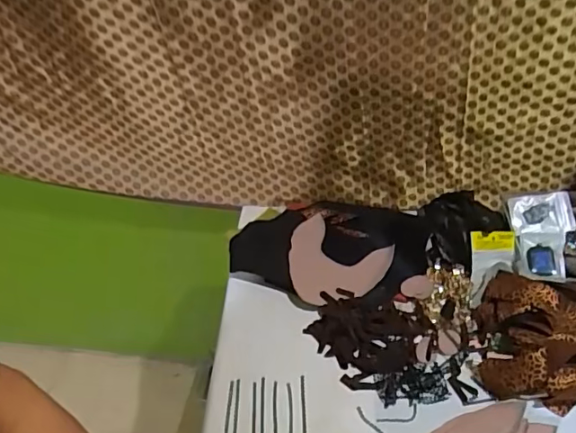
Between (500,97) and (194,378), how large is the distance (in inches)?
46.35

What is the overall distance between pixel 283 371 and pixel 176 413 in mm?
956

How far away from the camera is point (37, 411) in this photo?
0.37m

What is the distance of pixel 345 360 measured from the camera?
728 millimetres

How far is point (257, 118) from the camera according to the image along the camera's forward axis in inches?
38.77

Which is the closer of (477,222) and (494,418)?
(494,418)

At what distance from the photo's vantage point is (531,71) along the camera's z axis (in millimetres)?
829

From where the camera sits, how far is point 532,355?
661mm

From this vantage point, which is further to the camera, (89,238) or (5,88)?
(89,238)

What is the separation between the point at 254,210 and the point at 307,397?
0.38 meters

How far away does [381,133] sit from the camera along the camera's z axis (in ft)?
3.17

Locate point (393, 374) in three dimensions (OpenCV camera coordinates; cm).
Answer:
(14.9, 22.4, 71.4)

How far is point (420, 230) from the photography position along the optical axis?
2.812 feet

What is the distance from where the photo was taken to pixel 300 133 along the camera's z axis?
3.265ft

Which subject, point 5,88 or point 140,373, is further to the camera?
point 140,373

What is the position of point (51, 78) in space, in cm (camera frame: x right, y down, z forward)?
(-41.5, -23.9, 100.3)

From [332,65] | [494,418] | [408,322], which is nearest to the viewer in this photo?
[494,418]

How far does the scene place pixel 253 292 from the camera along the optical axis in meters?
0.83

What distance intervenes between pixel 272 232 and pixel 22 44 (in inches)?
21.05

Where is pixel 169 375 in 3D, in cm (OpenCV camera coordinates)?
(-36.0, 48.9, 160.4)

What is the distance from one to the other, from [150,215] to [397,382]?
748mm

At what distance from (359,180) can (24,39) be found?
628 millimetres

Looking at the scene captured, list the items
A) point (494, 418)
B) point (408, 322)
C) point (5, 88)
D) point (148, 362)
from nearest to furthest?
point (494, 418)
point (408, 322)
point (5, 88)
point (148, 362)
